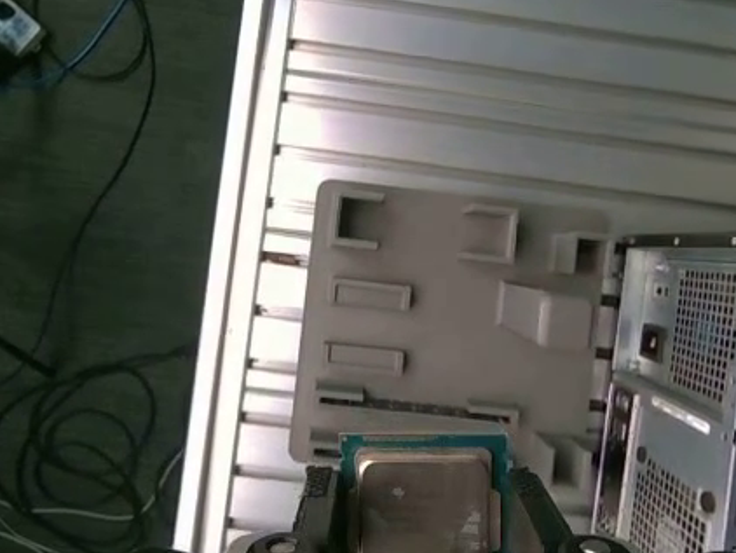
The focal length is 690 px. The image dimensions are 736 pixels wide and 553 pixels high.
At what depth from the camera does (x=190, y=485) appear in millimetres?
519

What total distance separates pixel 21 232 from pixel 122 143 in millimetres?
262

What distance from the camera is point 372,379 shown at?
512 mm

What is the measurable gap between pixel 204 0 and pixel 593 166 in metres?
1.06

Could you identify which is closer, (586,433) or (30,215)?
(586,433)

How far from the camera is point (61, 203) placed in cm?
134.6

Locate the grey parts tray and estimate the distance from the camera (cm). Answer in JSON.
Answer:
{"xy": [457, 311], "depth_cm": 51.1}

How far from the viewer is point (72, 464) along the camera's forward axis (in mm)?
1374

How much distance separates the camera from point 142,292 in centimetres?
135.6

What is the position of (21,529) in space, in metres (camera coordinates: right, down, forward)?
(-0.678, 0.494, 1.381)

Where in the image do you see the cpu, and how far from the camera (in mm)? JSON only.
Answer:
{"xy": [424, 518], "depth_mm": 154}

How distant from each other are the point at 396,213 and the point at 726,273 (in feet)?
0.73

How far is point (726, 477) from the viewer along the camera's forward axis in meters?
0.35

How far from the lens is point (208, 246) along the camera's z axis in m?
1.35

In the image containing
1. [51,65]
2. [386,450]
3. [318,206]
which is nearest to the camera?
[386,450]

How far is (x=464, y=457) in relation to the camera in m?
0.15

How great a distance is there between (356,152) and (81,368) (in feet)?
3.44

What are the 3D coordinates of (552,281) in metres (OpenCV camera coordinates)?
(0.137, 0.003, 0.512)

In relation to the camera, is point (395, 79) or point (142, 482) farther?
point (142, 482)
